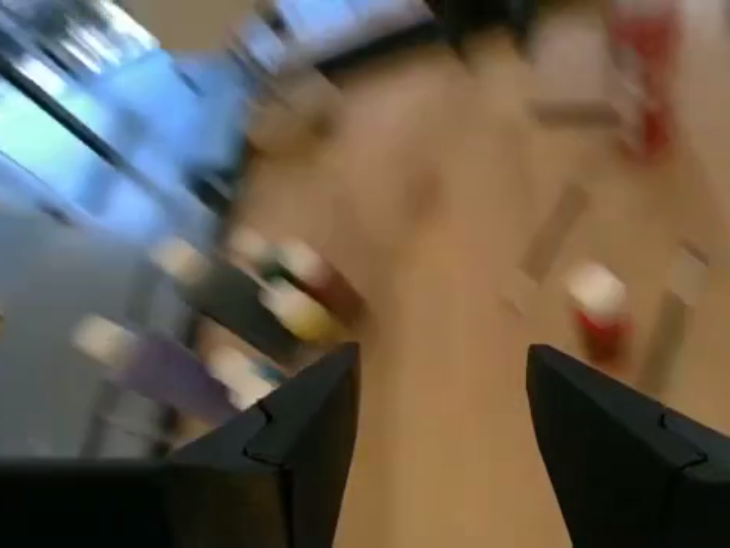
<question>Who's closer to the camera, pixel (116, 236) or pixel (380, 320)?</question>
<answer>Pixel (380, 320).</answer>
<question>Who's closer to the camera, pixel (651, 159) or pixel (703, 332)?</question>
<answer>Pixel (703, 332).</answer>
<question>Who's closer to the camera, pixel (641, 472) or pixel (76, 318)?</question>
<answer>Pixel (641, 472).</answer>
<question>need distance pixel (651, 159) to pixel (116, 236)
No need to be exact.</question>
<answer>2677 mm.</answer>
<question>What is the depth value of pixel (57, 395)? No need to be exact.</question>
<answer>2089 mm.</answer>
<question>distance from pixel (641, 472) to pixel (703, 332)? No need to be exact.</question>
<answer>375 mm.</answer>
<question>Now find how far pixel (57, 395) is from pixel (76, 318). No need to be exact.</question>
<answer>403 mm.</answer>
